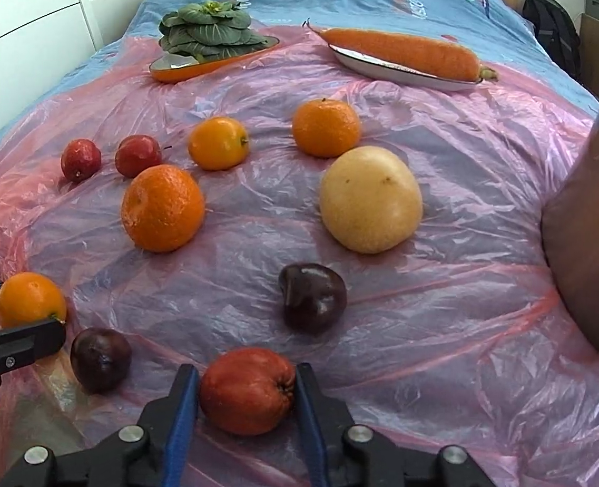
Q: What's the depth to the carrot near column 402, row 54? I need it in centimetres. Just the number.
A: 31.0
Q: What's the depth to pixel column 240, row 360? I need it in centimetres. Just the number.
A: 10.1
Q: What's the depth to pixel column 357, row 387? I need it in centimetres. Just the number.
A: 10.7
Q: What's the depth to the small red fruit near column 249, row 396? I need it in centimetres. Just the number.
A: 9.2
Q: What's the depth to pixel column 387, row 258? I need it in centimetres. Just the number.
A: 14.9
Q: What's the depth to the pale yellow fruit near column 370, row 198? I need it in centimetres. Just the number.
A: 13.9
